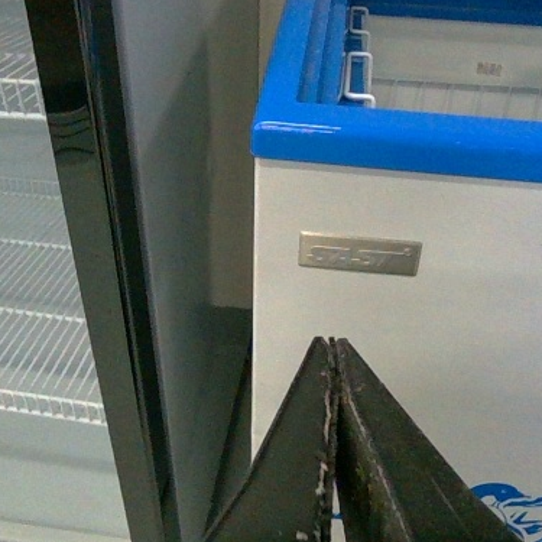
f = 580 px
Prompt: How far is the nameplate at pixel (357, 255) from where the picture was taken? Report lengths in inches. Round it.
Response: 13 inches.

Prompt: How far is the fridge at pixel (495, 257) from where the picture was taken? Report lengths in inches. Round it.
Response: 13 inches.

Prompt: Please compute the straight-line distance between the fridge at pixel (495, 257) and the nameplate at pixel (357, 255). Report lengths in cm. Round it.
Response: Looks like 8 centimeters.

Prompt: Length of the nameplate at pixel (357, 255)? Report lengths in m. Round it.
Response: 0.07 meters end to end.

